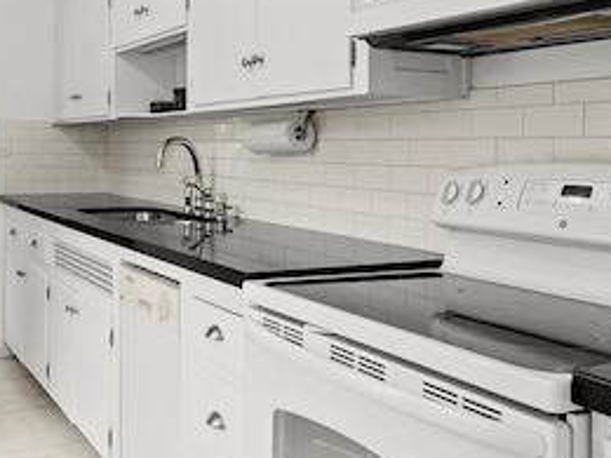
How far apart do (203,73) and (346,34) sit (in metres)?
0.82

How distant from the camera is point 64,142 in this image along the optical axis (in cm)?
415

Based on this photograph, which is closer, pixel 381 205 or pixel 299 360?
pixel 299 360

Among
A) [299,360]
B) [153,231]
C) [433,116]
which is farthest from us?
[153,231]

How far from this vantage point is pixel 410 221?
7.27 feet

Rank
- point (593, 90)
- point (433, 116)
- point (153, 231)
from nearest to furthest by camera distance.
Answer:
point (593, 90) < point (433, 116) < point (153, 231)

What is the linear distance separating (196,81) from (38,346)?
1.53 metres

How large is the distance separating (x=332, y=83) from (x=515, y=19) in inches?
20.3

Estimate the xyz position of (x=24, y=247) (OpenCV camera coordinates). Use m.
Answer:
(-1.39, 0.10, 3.55)

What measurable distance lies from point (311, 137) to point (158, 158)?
1.30 metres

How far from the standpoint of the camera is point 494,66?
1.99m

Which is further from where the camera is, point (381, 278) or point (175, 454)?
point (175, 454)

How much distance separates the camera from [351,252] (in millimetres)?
2114

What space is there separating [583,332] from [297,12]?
1131 mm

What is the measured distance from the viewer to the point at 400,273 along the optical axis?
1891 millimetres

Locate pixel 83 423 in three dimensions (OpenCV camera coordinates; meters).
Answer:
(-0.84, 0.73, 2.79)

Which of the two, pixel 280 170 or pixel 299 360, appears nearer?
pixel 299 360

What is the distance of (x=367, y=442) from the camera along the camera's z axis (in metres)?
1.34

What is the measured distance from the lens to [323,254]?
2060 mm

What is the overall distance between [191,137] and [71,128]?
1.16m

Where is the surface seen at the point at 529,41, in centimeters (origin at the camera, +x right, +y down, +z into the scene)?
(50, -43, 179)

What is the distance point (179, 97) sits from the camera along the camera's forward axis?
3088 mm

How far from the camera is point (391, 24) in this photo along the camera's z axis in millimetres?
1686
